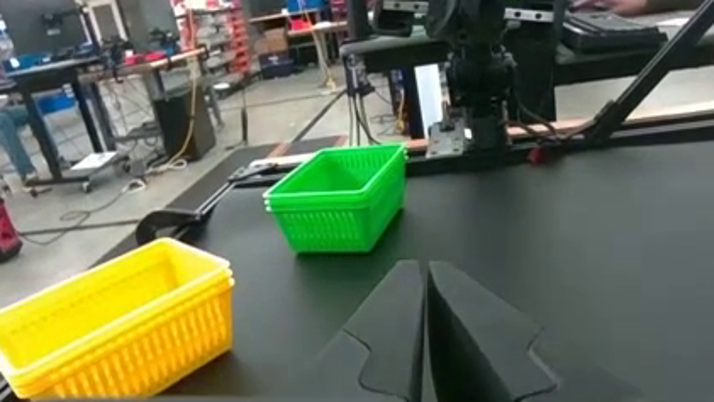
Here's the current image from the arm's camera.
Is it more than 1000 mm from the camera to the spot at pixel x=368, y=56? Answer in JSON.
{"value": false}

How far back from the lens is the spot at pixel x=131, y=267, in mm? Answer in JSON.
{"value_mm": 524}

Please report the distance between the lens and the spot at pixel x=497, y=12. [mm] Answer in JSON.
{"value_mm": 524}

Work out how far the spot at pixel x=482, y=375 is from the camera's viewpoint. [mm] Answer in JSON.
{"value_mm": 68}

